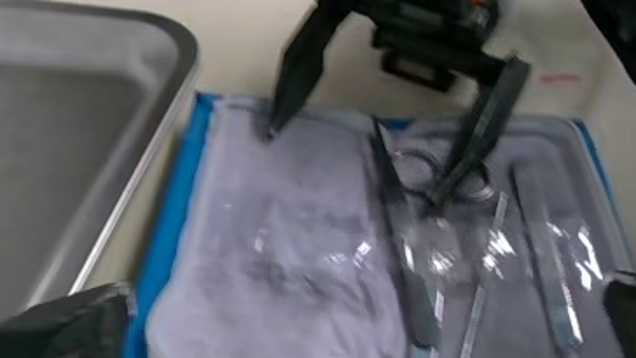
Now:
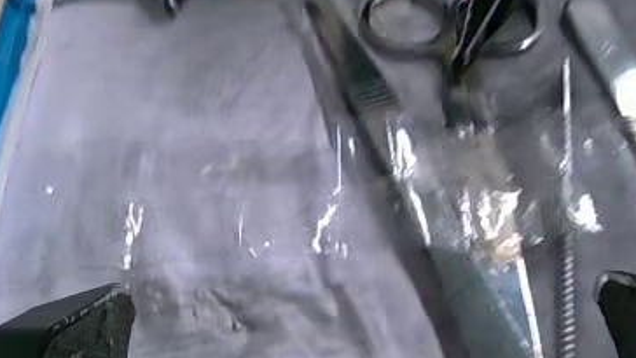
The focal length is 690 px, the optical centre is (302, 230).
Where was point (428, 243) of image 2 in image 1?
[412, 271]
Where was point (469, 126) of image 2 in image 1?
[447, 218]
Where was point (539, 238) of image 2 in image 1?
[466, 278]
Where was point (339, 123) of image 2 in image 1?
[375, 205]
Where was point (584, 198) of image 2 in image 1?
[497, 262]
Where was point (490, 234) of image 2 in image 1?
[442, 272]
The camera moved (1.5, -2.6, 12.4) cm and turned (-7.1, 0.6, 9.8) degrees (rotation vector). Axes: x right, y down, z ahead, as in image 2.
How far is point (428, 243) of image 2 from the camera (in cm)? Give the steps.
Same point in image 1: (412, 271)
Lens distortion: small
Without the rotation = (412, 271) rotated by (7.1, -0.6, -9.8) degrees = (403, 167)
Shift in y = 167 - 243 = -76 px
Pixels from centre = 167 - 230 = -63 px
Depth = (focal length · move down - pixels from centre · move ahead) / shift = (690 · (-2.6) - (-63) · 12.4) / (-76) = (-1794 - (-781.2)) / (-76) = -1012.8 / (-76) = 13.3 cm
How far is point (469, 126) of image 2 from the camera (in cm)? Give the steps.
Same point in image 1: (447, 218)
Lens distortion: small
Without the rotation = (447, 218) rotated by (7.1, -0.6, -9.8) degrees = (430, 108)
Shift in x = 430 - 469 = -39 px
Pixels from centre = 430 - 302 = 128 px
Depth = (focal length · move right - pixels from centre · move ahead) / shift = (690 · 1.5 - 128 · 12.4) / (-39) = (1035 - 1587.2) / (-39) = -552.2 / (-39) = 14.2 cm
